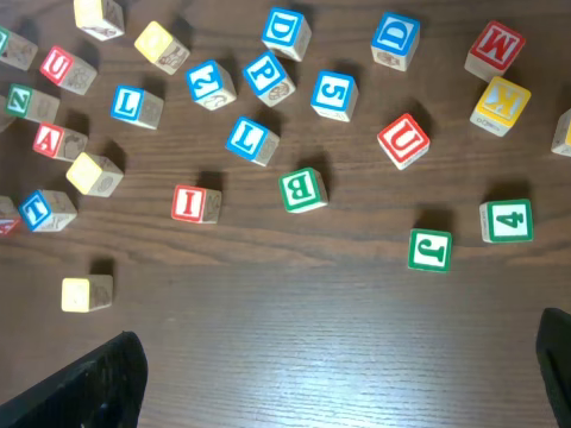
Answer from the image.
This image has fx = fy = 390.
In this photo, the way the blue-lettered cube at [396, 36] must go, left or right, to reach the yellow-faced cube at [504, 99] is right.
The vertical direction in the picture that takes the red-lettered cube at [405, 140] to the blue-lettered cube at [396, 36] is up.
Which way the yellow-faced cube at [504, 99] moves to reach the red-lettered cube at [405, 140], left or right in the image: left.
